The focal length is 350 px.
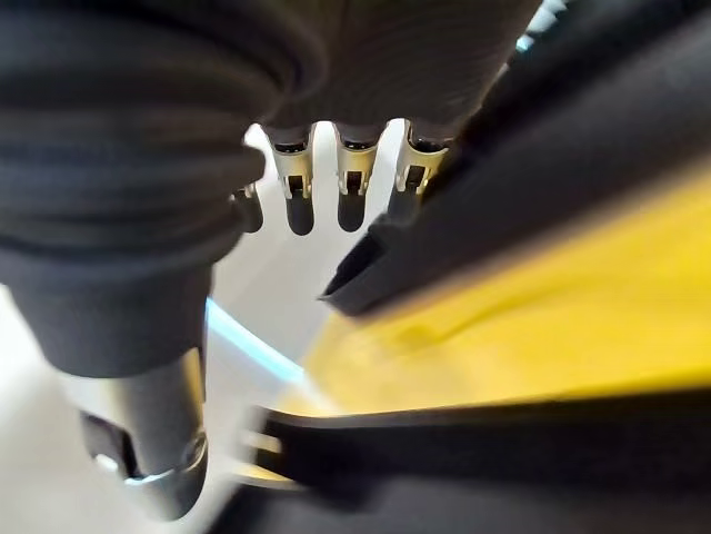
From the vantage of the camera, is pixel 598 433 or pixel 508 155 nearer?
pixel 598 433

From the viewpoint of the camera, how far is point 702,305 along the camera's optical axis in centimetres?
12.6

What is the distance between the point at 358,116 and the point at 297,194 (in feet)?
0.266

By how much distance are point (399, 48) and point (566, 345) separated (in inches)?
5.49

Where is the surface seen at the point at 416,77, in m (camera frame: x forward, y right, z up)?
(0.077, 0.017, 0.045)

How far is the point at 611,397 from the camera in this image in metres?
0.117

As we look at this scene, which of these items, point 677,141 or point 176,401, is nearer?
point 176,401

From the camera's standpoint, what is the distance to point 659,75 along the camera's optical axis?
0.405 ft

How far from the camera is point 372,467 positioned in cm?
17.1

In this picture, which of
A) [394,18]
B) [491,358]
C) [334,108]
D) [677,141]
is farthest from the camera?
[491,358]

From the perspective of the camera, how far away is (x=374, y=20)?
6.6cm

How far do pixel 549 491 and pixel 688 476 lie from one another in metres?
0.042

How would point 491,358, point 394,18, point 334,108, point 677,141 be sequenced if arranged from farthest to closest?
1. point 491,358
2. point 677,141
3. point 334,108
4. point 394,18

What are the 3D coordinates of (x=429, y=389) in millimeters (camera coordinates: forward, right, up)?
(189, 49, -57)

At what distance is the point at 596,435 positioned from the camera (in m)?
0.116

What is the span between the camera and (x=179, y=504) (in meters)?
0.112

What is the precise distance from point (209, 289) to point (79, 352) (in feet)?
0.086

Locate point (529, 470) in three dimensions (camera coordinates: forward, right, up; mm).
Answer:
(130, 70, -69)

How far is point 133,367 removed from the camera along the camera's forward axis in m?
0.070

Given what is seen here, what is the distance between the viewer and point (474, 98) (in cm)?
8.4

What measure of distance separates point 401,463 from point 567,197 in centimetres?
14.1

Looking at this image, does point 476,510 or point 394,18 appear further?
point 476,510

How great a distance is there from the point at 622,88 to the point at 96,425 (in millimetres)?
200
